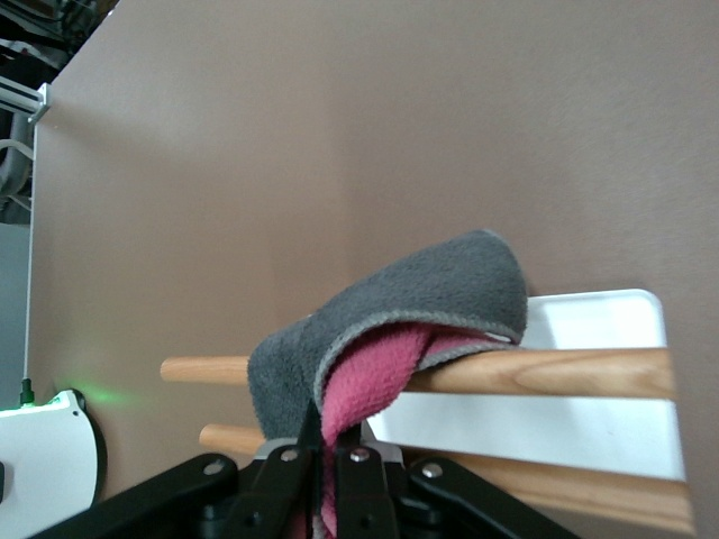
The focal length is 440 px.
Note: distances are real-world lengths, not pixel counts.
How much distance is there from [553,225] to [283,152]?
0.815 ft

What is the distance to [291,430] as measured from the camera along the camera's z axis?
170 millimetres

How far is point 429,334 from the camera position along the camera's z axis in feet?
0.52

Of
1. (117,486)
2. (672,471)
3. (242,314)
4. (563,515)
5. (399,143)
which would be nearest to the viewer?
(672,471)

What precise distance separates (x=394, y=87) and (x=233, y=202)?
0.20m

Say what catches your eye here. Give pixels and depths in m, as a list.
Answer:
- cloth (393, 330): 0.158 m

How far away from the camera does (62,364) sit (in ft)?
1.98

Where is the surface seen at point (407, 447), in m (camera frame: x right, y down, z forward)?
(0.016, 0.062, 0.156)

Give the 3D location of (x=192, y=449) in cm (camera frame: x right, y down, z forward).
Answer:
(-16.7, 17.2, 42.3)

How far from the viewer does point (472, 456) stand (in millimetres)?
172

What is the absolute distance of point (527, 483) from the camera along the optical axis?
0.16 m

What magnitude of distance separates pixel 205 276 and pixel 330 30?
0.866ft

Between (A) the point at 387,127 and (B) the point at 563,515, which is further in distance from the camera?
(A) the point at 387,127

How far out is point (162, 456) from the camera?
17.64 inches

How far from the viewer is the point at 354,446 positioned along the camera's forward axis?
0.13m

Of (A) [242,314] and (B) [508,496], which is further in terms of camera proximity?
(A) [242,314]

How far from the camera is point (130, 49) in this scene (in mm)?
602

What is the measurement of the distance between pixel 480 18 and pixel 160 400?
1.520 feet
